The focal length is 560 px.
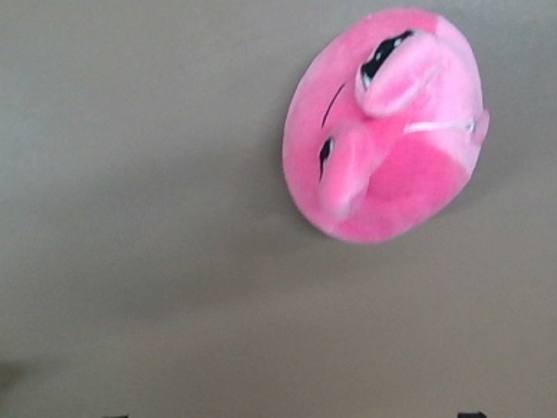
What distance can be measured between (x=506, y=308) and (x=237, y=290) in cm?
27.2

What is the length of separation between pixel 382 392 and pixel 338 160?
1.071ft

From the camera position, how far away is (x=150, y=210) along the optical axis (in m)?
0.562

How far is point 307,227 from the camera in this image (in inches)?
21.46

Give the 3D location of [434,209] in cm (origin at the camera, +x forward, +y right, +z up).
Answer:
(41.6, 11.9, 0.0)

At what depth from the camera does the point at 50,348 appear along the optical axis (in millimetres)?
612

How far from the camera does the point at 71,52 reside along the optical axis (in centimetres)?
53.5

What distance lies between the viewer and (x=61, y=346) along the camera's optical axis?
2.003 ft

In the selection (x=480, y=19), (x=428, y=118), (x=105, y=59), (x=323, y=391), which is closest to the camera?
(x=428, y=118)

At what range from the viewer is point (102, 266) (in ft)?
1.911

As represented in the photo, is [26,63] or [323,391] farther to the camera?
[323,391]

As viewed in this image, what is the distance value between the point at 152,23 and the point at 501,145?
0.339 meters

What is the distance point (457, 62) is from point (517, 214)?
202 millimetres

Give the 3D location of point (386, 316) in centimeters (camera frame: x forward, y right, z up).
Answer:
(55.6, 11.1, -11.0)

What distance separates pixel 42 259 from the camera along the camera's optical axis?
0.589 metres

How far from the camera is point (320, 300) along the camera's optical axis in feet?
1.843

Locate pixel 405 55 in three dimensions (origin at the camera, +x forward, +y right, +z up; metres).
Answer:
(0.326, 0.076, 0.091)

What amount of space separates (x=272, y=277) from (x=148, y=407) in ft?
0.677

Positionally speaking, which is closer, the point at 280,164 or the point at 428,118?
the point at 428,118

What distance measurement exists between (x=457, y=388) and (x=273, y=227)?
0.846 feet

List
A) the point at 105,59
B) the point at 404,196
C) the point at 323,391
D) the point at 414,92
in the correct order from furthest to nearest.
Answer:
the point at 323,391
the point at 105,59
the point at 404,196
the point at 414,92

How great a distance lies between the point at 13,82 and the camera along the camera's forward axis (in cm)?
54.9

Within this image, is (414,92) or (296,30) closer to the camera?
(414,92)
